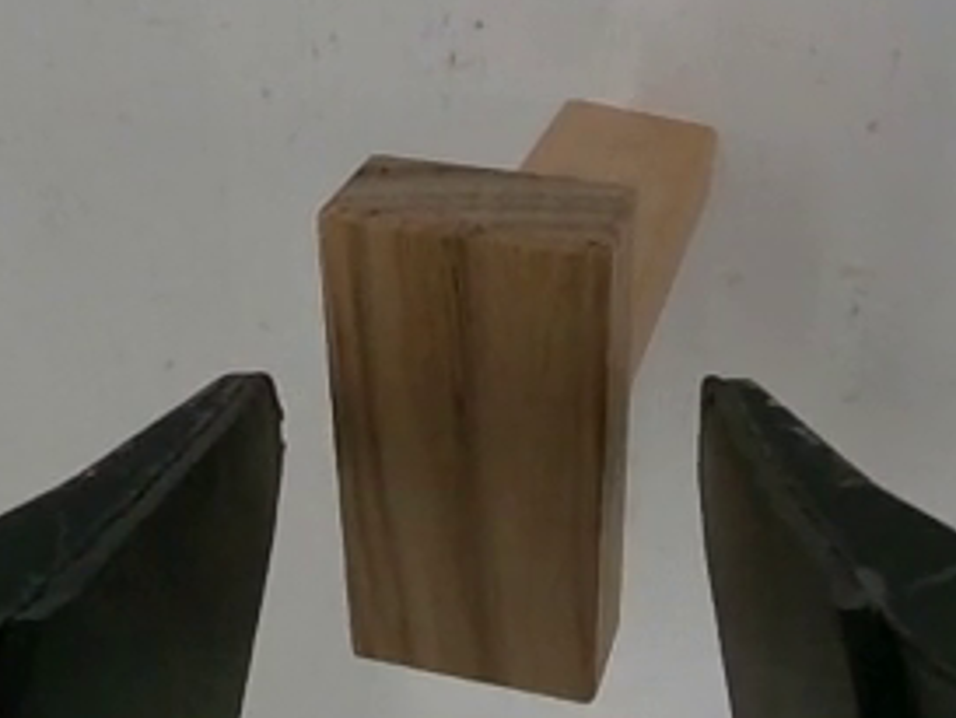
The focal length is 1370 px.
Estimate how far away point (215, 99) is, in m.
0.235
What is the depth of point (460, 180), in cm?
13.8
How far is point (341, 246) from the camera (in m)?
0.131
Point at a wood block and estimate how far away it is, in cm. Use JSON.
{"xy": [495, 299], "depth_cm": 13.0}
